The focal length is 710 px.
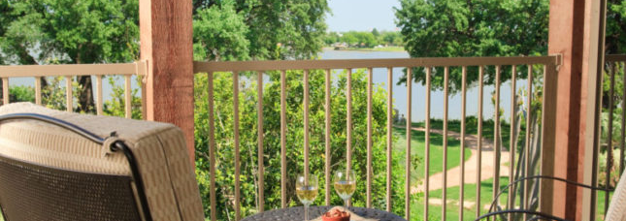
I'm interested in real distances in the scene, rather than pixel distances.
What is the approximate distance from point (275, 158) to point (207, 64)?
567 cm

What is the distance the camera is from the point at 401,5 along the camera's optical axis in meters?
17.0

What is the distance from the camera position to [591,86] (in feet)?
10.3

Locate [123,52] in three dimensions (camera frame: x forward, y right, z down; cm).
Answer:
(1475, -392, -120)

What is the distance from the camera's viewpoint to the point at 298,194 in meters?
2.08

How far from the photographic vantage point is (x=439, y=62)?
2.87 metres

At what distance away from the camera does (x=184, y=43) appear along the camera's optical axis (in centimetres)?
236

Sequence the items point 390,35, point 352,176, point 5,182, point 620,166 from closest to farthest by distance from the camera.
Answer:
point 5,182 < point 352,176 < point 620,166 < point 390,35

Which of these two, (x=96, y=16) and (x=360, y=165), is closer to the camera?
(x=360, y=165)

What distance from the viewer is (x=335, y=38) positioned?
17.1 m

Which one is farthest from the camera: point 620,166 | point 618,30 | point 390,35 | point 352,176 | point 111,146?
point 390,35

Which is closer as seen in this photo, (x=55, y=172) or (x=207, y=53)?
(x=55, y=172)

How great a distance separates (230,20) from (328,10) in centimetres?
291

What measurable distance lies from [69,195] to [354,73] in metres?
6.37

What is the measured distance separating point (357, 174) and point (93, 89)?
9305 mm

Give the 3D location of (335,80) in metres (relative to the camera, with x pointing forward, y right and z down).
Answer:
(8.15, 0.26, -0.34)

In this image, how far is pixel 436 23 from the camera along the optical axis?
53.3 ft

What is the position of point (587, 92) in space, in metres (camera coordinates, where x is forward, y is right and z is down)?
(3.15, 1.23, -0.08)

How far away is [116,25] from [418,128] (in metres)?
6.84

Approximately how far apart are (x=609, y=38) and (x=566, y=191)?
12774mm

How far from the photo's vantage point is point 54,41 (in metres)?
14.5

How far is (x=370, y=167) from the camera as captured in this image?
2807mm

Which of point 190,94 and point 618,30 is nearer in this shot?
point 190,94
